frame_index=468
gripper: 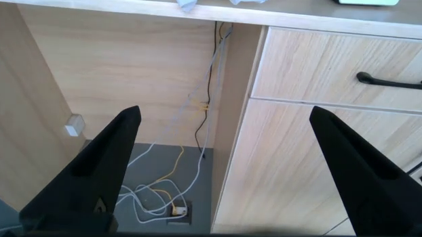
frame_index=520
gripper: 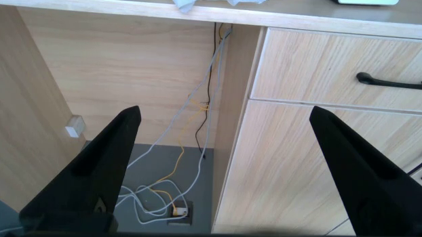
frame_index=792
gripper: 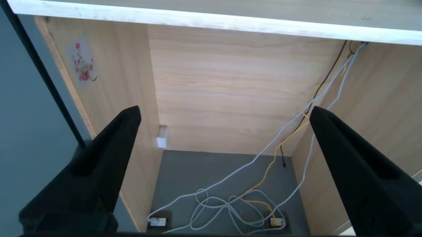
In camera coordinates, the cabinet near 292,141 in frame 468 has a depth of 44.8 centimetres.
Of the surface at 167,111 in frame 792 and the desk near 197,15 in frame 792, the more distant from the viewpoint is the surface at 167,111 in frame 792.
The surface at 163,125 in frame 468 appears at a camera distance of 116.9 centimetres.
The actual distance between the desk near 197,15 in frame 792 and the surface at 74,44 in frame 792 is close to 21.7 centimetres.
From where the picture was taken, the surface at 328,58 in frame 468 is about 31.4 centimetres away.
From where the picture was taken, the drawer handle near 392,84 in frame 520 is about 32.1 centimetres away.
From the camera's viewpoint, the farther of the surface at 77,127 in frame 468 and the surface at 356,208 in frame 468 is the surface at 77,127 in frame 468.
